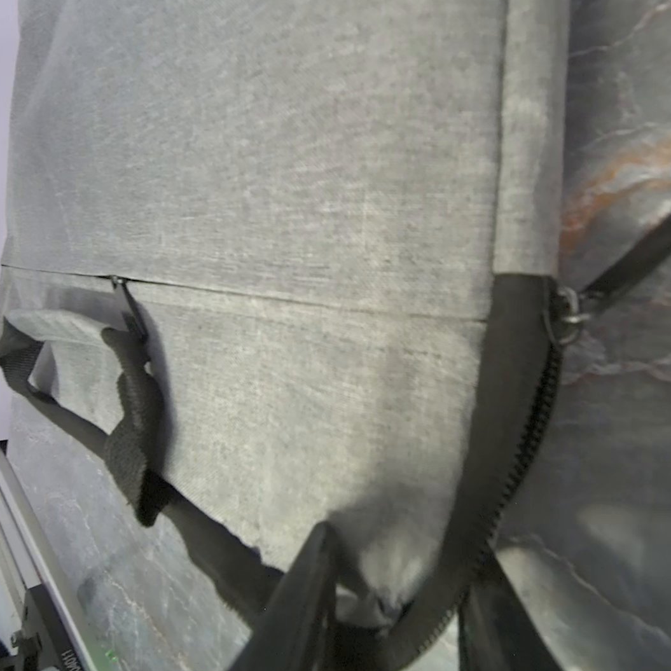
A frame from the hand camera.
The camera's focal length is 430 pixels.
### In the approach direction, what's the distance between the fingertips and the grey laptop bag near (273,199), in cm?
Still 4.1 centimetres.

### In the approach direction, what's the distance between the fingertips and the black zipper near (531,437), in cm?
Still 1.0 centimetres.

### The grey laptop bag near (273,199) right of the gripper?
no

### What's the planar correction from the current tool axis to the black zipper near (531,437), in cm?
You'd move 3.1 centimetres to the right and 2.3 centimetres up.

